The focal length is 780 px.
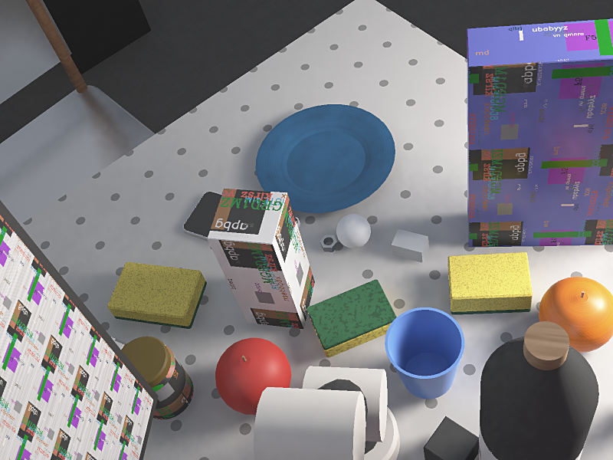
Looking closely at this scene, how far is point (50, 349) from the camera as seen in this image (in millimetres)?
611

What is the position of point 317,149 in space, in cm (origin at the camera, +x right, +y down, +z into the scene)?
(1.5, -11.1, 108.6)

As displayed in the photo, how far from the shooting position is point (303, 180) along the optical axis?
1.059 m

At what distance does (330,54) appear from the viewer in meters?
1.198

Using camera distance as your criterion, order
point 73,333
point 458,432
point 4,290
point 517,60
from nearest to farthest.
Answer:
point 4,290
point 73,333
point 517,60
point 458,432

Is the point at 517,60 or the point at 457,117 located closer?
the point at 517,60

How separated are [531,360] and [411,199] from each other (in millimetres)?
488

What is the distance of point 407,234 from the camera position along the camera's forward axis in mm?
957

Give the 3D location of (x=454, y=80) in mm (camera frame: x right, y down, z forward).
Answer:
(213, -214, 1122)

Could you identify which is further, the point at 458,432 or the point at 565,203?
the point at 565,203

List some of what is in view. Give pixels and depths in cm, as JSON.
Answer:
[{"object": "sponge", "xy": [490, 284], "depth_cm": 88.1}, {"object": "nut", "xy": [326, 240], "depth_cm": 99.5}, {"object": "cup", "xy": [425, 350], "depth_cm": 88.2}]

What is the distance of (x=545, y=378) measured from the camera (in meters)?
0.553

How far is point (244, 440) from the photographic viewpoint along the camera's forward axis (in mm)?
866

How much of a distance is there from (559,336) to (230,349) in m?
0.410

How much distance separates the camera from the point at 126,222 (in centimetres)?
107.4

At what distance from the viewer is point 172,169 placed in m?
1.116

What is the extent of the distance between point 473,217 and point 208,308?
34.1 centimetres

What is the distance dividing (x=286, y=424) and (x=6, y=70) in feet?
4.842
